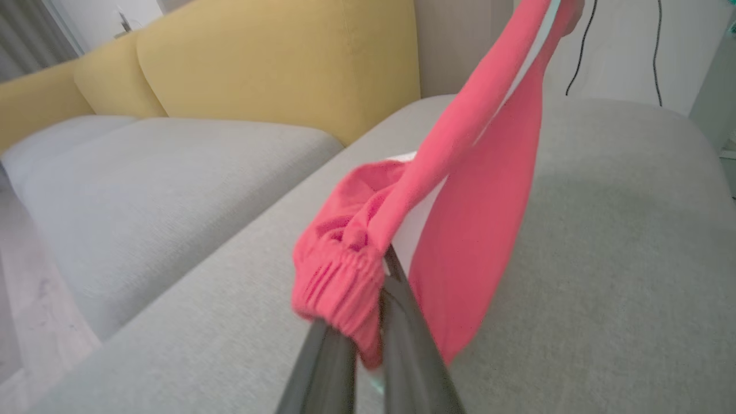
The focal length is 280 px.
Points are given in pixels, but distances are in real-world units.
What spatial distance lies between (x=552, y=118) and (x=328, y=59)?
1.484ft

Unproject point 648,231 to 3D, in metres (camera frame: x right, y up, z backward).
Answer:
(0.244, -0.010, -0.235)

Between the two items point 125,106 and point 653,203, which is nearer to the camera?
point 653,203

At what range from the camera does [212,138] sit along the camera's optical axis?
27.32 inches

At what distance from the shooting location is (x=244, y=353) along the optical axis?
20.6 centimetres

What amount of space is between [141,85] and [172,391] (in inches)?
58.92

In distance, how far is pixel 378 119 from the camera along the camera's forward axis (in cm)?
68.3

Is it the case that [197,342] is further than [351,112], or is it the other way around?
[351,112]

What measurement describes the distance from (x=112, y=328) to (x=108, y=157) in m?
0.597

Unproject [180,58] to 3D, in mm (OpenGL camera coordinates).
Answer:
(-639, 547, -918)

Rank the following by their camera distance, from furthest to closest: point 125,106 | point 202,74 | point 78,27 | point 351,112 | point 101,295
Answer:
point 78,27 > point 125,106 > point 202,74 > point 351,112 > point 101,295

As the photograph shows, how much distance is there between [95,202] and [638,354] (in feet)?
2.681

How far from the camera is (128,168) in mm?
635

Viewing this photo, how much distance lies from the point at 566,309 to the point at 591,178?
17.8 cm

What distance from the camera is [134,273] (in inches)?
15.41

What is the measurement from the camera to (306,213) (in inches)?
13.14

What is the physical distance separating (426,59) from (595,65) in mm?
451

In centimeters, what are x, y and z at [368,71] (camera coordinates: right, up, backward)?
(-0.1, 33.0, -61.7)

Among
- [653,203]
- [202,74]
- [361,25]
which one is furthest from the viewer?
[202,74]

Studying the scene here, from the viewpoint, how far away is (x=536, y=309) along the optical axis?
0.194 meters

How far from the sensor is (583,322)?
18.3cm

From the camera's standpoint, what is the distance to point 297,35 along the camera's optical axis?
607 mm
